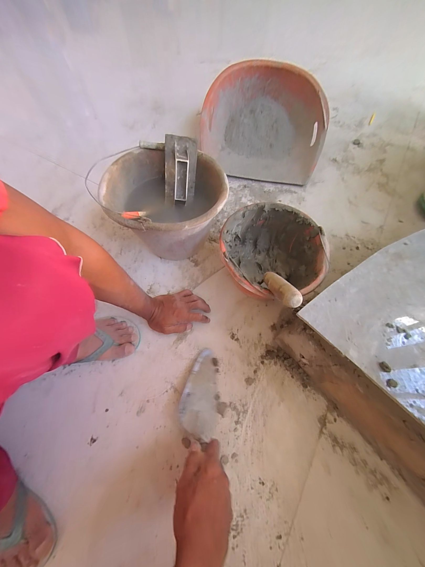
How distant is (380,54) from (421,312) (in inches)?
56.97

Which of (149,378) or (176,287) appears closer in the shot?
(149,378)

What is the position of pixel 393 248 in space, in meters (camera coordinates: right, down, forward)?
(0.357, -0.068, 0.398)

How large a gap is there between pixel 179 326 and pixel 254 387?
22.8 cm

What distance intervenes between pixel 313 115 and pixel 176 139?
573 millimetres

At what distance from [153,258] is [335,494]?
0.680 m

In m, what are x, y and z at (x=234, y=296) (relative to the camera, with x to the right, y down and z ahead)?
(0.060, 0.035, 0.557)

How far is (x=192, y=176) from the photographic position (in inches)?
20.60

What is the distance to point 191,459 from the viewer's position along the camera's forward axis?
339 mm

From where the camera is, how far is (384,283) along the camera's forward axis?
370 millimetres

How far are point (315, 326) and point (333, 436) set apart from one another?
0.289m

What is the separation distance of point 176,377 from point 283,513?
325 mm

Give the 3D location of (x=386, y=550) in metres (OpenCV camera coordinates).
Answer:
(0.315, 0.483, 0.366)

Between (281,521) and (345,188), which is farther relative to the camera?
(345,188)

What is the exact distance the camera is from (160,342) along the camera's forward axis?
512 millimetres

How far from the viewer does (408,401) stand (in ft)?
0.948

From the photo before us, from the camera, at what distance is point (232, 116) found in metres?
0.806

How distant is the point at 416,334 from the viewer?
0.327 meters

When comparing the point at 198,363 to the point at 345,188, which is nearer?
the point at 198,363

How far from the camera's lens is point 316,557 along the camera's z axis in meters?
0.364

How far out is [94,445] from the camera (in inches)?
16.90
